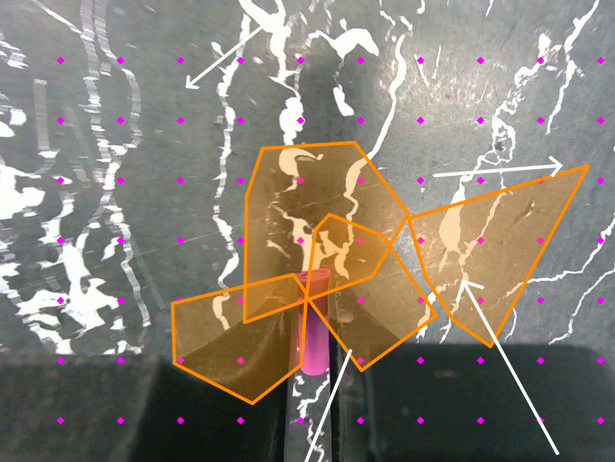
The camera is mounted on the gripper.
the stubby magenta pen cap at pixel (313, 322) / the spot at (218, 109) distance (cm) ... 9
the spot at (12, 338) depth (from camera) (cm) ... 20
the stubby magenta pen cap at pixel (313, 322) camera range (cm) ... 15
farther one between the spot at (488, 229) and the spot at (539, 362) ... spot at (488, 229)
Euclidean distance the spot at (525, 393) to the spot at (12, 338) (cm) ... 23
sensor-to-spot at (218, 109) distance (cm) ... 16
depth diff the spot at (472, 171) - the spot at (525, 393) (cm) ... 13
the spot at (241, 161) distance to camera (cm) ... 16
